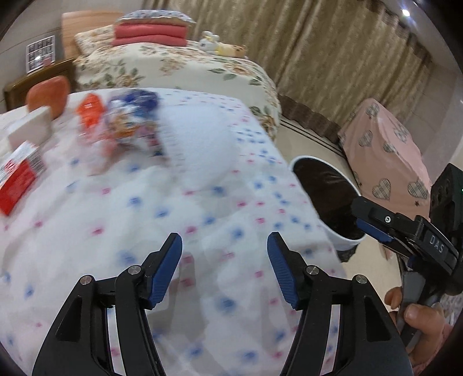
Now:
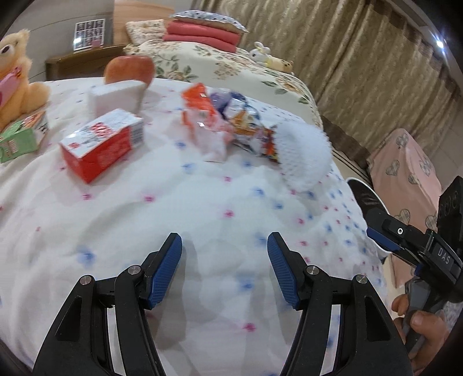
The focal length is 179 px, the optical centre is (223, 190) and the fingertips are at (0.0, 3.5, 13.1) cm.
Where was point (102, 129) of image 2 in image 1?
[11, 166]
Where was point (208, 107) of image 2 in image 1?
[88, 119]
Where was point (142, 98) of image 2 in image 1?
[53, 121]
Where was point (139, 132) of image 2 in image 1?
[37, 161]
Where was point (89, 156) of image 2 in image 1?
[1, 193]
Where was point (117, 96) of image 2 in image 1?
[27, 128]
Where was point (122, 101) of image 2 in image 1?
[32, 131]
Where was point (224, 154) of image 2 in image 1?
[103, 164]
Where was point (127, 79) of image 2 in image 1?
[40, 106]
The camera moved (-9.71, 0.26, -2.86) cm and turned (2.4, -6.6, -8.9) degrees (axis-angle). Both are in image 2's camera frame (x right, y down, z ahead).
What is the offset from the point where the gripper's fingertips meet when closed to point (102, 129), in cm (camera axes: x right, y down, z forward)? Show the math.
Same point in image 1: (11, 166)
Lens distortion: too large to triangulate
Estimated depth ≈ 13.7 cm
Right of the camera ≈ -11.8 cm
Down from the camera ≈ -5.9 cm
From the fingertips = (right, down, depth) - fingertips = (-11.8, -5.9, 13.7) - (0.0, 3.5, 13.1) = (-11.8, -9.4, 0.6) cm
Is that point where the fingertips would close? no
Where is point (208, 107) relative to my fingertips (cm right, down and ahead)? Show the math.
Same point in image 1: (88, 119)
Lens distortion: too large to triangulate
Estimated depth ≈ 18.9 cm
Right of the camera ≈ -1.7 cm
Down from the camera ≈ -9.4 cm
From the fingertips = (right, down, depth) - fingertips = (-1.7, -9.4, 18.9) - (0.0, 3.5, 13.1) = (-1.7, -12.9, 5.8) cm
Is that point where the fingertips would close? no
